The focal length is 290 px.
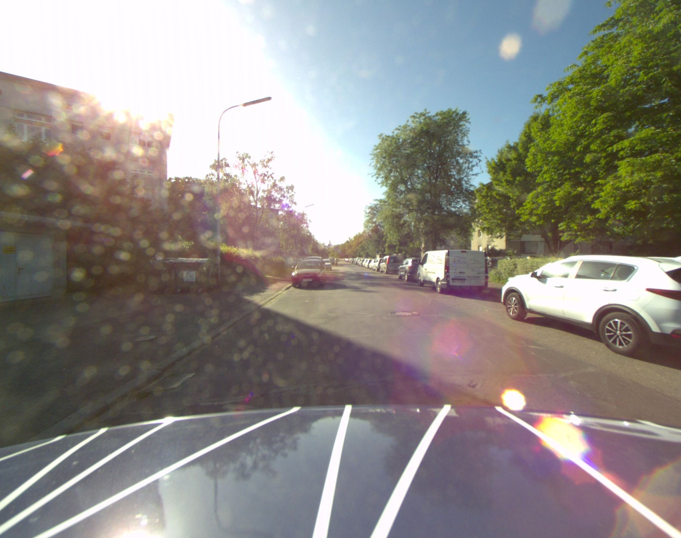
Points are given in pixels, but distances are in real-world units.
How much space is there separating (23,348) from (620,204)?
1382 cm

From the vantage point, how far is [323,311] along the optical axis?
924 cm

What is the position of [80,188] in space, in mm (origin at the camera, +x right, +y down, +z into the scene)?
(-10760, -3367, 12356)

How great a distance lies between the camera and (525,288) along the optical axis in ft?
22.8

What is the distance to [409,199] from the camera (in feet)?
142

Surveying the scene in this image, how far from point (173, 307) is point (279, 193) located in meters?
28.9

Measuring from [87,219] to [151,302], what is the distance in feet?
16.8

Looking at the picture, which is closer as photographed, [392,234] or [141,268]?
[141,268]

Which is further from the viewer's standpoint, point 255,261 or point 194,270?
point 255,261

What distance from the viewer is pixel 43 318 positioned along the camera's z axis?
816 centimetres

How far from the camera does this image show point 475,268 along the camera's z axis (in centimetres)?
1196

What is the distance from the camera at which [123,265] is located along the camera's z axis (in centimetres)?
1204

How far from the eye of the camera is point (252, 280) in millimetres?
19243

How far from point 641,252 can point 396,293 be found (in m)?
16.4

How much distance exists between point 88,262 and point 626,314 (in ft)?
53.6

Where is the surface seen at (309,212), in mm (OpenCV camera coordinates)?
(-4564, -8334, 43076)

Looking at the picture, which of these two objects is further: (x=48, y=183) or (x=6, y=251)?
(x=48, y=183)

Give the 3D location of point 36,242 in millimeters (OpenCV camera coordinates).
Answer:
(-10750, -937, 10684)

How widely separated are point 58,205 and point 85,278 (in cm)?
293

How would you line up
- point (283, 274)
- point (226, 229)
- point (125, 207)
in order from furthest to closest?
point (226, 229) > point (283, 274) > point (125, 207)

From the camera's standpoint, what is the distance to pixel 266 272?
25234 millimetres

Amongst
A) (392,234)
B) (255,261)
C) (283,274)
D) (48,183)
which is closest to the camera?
(48,183)

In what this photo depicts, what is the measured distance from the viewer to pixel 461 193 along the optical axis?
1400 inches
